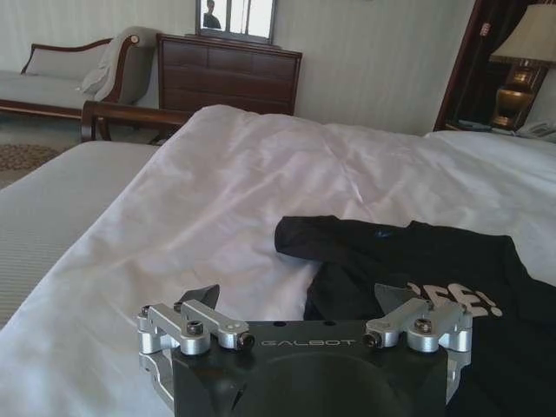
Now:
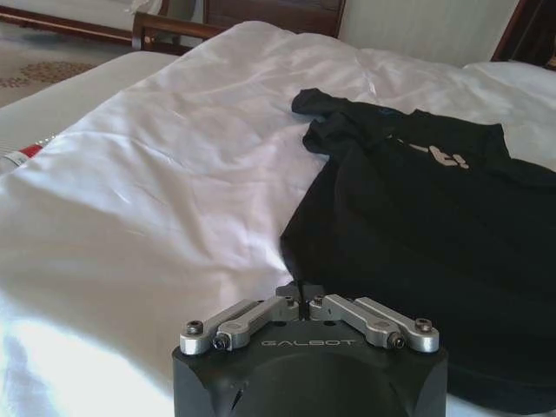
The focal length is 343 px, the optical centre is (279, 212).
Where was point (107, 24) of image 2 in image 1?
[56, 104]
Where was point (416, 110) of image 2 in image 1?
[413, 222]
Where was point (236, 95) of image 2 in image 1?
[208, 238]
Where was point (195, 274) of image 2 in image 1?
out of view
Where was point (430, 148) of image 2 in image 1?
[449, 288]
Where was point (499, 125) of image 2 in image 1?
[508, 236]
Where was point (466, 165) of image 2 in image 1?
[499, 310]
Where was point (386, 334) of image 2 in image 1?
moved
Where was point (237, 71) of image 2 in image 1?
[204, 189]
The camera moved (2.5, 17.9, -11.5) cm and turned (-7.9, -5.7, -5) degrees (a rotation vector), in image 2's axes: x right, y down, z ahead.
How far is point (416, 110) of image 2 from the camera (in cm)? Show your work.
Same point in image 1: (413, 222)
Lens distortion: small
With the camera's turn undone = (413, 222) rotated by (7.9, 5.7, 5) degrees = (455, 188)
Disparity in y = 188 - 110 = 78 px
Pixels from centre = 188 - 212 = -24 px
Depth = (focal length * move down - pixels from centre * move ahead) / disparity = (343 * 17.9 - (-24) * (-11.5)) / 78 = (6139.7 - 276) / 78 = 5863.7 / 78 = 75.2 cm
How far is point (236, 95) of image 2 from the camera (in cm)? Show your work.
Same point in image 1: (208, 238)
Lens distortion: small
With the camera's turn undone = (208, 238) rotated by (7.9, 5.7, 5) degrees = (243, 186)
Disparity in y = 186 - 95 = 91 px
Pixels from centre = 186 - 212 = -26 px
Depth = (focal length * move down - pixels from centre * move ahead) / disparity = (343 * 17.9 - (-26) * (-11.5)) / 91 = (6139.7 - 299) / 91 = 5840.7 / 91 = 64.2 cm
